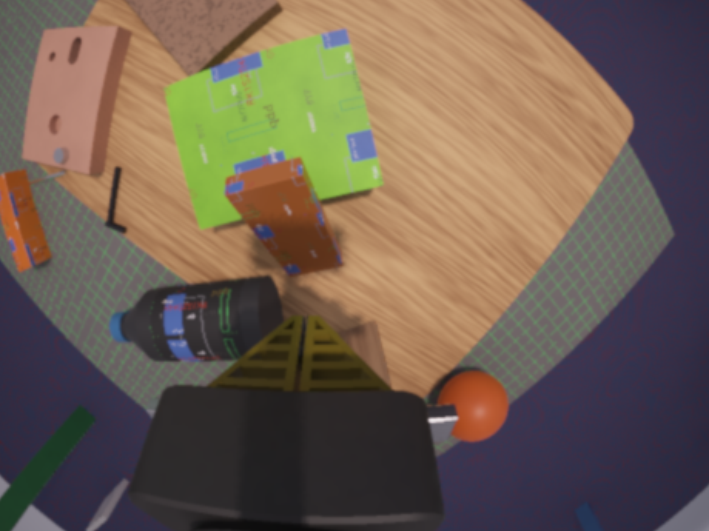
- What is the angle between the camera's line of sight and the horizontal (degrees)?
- 71 deg
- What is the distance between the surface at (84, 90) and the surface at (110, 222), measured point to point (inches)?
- 5.1 inches
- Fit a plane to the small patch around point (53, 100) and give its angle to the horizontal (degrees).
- 0 deg
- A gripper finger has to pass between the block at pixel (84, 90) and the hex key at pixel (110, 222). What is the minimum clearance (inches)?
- 0.6 inches
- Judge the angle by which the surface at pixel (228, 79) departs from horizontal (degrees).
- 0 deg
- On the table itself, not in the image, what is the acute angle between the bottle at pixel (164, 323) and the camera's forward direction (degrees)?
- 80 deg
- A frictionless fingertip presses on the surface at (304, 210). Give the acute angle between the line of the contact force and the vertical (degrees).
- 46 deg
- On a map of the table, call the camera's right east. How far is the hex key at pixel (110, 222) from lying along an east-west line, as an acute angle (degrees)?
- 70 deg
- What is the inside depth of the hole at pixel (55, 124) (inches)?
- 0.4 inches
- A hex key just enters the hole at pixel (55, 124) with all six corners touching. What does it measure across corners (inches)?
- 0.8 inches
